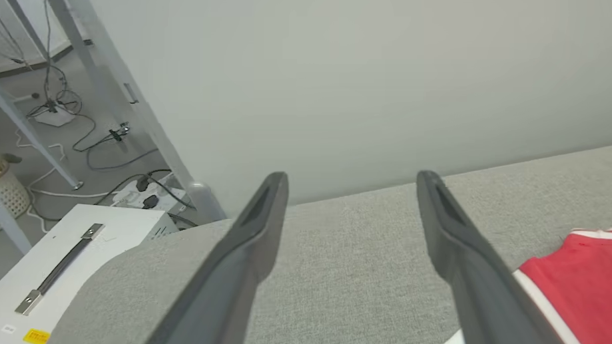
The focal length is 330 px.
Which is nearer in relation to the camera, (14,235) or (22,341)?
(22,341)

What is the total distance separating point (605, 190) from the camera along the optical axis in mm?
291

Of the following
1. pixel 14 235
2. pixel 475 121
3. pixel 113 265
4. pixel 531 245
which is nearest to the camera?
pixel 531 245

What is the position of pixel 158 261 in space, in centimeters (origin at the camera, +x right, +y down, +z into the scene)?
(-15.8, 9.6, 36.6)

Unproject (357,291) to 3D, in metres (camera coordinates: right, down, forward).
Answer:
(0.043, 0.100, 0.270)

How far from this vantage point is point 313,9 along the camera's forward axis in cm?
42.2

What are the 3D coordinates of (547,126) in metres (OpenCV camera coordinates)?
(0.418, -0.078, 0.517)

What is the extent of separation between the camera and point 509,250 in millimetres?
263

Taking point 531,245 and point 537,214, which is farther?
point 537,214

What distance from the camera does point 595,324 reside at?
19.0 cm

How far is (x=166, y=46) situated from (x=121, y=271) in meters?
0.301

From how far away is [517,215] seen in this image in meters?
0.291

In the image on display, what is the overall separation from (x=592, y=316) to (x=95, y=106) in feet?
6.548

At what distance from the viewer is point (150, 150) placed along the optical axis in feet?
4.144

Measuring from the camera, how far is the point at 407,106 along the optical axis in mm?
508

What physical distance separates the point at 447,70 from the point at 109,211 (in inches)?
29.34

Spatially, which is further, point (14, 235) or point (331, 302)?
point (14, 235)

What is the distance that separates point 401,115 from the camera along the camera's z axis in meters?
0.520

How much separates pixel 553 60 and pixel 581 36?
0.047 metres

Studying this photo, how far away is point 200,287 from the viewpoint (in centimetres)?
7.0

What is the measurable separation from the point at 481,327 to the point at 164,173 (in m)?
1.134

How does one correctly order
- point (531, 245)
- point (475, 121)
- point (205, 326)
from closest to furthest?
point (205, 326) → point (531, 245) → point (475, 121)

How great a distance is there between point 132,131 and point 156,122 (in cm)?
99.2
